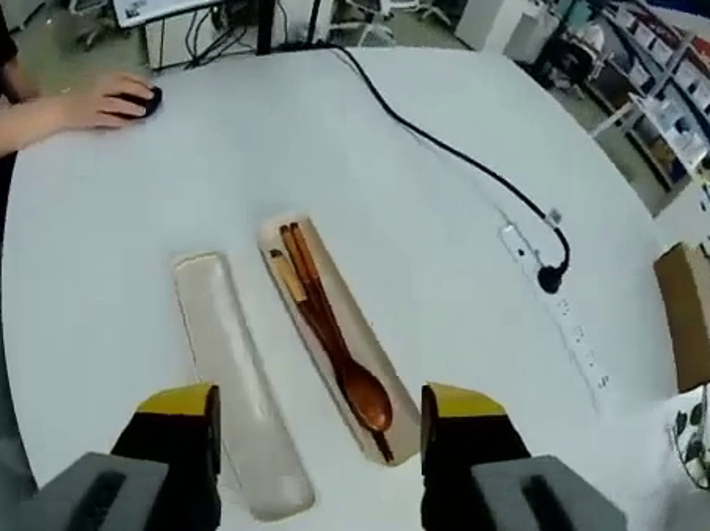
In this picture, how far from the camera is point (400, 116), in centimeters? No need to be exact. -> Approximately 45 cm.
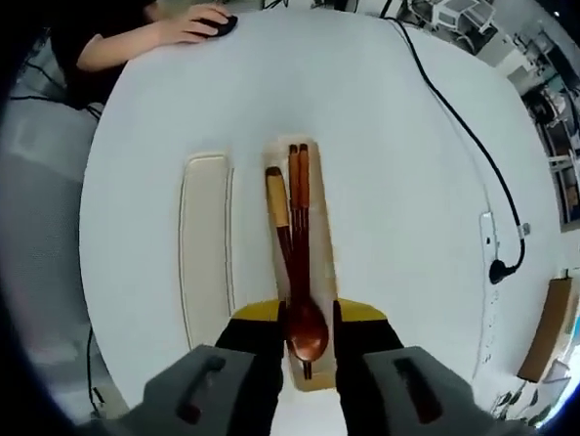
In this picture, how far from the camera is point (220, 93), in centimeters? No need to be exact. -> Approximately 21 cm.
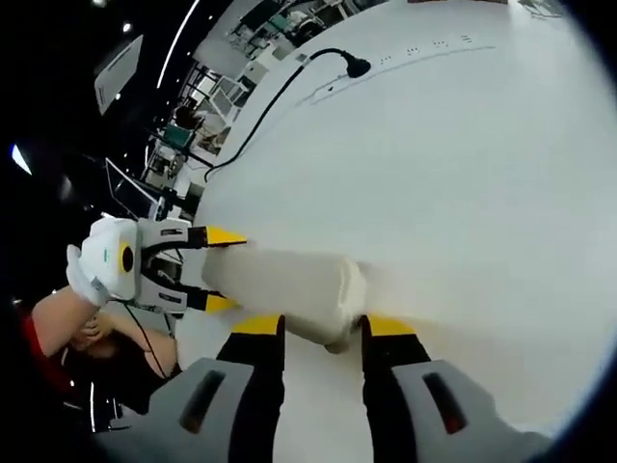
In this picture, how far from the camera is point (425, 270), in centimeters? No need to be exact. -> Approximately 11 cm.
